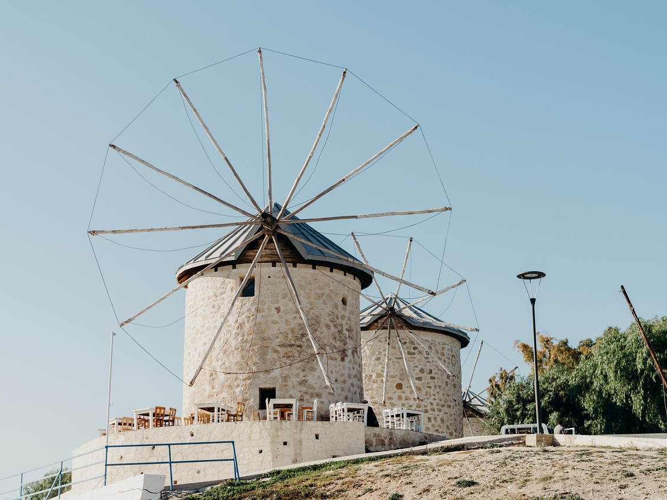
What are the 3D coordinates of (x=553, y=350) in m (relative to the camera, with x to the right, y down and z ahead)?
(9.52, 4.38, 38.31)

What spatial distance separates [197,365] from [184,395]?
0.92 meters

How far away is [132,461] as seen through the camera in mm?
19549

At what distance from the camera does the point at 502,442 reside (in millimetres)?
17211

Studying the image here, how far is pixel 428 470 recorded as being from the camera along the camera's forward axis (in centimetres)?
1420

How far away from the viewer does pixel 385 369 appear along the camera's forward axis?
2740cm

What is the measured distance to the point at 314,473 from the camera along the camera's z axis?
15391 mm

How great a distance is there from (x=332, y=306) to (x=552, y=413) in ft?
33.1

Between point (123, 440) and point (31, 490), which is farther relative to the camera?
point (31, 490)

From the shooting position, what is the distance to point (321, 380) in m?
21.3

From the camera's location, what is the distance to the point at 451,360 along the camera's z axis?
2956 cm

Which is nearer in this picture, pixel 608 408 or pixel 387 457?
pixel 387 457

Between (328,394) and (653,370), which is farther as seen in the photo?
(653,370)

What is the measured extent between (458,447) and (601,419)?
36.5 feet

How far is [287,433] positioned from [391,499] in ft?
19.1

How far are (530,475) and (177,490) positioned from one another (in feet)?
20.2

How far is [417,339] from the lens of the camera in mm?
28301

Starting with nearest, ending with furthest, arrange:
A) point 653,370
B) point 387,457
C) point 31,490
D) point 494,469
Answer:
1. point 494,469
2. point 387,457
3. point 653,370
4. point 31,490

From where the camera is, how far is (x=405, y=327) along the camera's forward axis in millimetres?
28417

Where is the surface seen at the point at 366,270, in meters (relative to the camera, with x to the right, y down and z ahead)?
(0.87, 0.55, 23.52)

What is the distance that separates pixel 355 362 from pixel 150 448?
579cm

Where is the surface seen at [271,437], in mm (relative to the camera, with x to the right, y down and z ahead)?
(-1269, 3840, 18181)

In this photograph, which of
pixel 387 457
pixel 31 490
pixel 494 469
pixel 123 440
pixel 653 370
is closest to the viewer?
pixel 494 469
